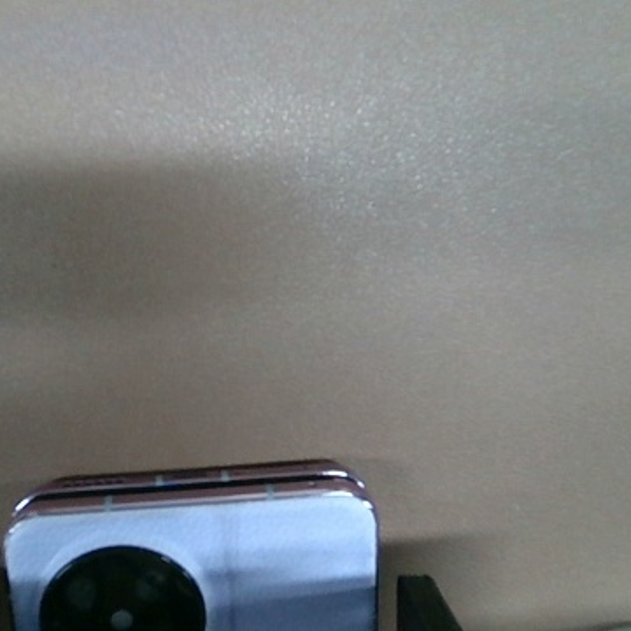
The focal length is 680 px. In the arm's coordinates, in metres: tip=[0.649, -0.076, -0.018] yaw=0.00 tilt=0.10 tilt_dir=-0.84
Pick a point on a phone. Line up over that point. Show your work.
Phone: pixel (193, 603)
Going straight down, the gripper lands at: (198, 589)
Offset right in the image ≈ -0.001 m
Offset up in the image ≈ 0.013 m, ignoring height (the point only appears below the landing spot because of the viewpoint)
Image right, in the arm's axes = (cos(yaw), sin(yaw)) = (cos(0.00), sin(0.00)) = (1.000, 0.000)
Image up, in the arm's axes = (-sin(yaw), cos(yaw)) = (0.000, 1.000)
Move = offset right × image right + offset up × image up = -0.001 × (1.000, 0.000) + 0.013 × (0.000, 1.000) = (-0.001, 0.013) m
Target = tip + move = (0.649, -0.076) + (-0.001, 0.013) = (0.648, -0.063) m
Length of the move = √((-0.001)² + 0.013²) = 0.013 m
Lined up before moving (within 0.02 m)? 0.013 < 0.02, so yes
